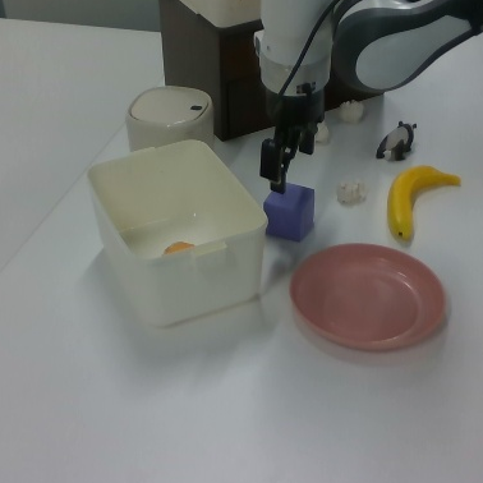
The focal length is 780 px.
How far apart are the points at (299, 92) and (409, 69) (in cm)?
16.4
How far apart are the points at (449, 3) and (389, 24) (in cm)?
6.2
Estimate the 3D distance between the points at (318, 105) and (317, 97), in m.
0.016
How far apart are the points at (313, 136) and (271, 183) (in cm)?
10.3
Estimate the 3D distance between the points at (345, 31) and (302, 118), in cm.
18.2
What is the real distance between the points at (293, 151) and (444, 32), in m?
0.284
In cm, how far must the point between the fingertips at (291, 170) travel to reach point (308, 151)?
4.5
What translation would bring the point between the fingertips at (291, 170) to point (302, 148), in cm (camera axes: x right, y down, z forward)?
1.9, -3.3, 2.3
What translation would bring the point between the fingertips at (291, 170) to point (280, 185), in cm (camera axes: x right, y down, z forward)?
-2.2, 2.4, -4.2
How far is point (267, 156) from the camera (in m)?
1.035
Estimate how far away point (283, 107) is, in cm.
100.4
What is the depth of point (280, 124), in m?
1.026
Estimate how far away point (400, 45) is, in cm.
82.0
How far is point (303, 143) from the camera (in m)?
1.143
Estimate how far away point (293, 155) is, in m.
1.056
